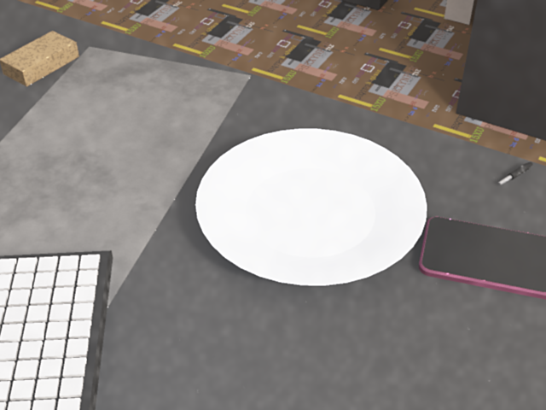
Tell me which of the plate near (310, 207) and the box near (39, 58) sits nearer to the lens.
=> Closer: the plate
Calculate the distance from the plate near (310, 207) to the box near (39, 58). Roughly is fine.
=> Around 0.41 meters, point to point.
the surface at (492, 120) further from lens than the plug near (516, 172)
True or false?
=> true
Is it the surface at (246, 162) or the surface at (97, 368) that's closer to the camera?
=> I'd say the surface at (97, 368).
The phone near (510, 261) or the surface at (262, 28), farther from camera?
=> I'd go with the surface at (262, 28).
